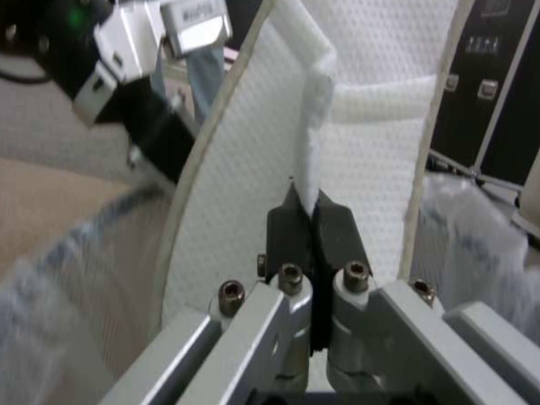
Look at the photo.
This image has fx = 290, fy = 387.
Find how much deeper the spot at pixel 463,119 is than the spot at pixel 525,214 in this image. Use feet. Tell me briefly.

2.1 feet more distance.

Estimate the true distance between the spot at pixel 525,214 and the spot at pixel 523,170. Use feet. Tell me briefly.

About 2.8 feet.

What is the distance between the camera and the spot at pixel 441,129, in feet? Tell me briefly.

Roughly 8.2 feet from the viewpoint.

